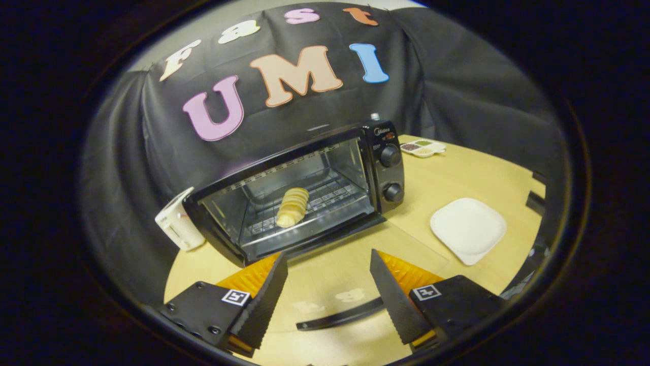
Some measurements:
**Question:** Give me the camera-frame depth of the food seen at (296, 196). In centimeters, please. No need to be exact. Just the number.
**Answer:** 29

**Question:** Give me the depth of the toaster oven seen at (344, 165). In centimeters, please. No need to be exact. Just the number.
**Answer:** 35

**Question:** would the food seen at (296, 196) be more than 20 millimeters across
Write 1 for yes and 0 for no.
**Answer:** 1

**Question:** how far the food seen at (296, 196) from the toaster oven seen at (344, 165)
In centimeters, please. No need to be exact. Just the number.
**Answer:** 13

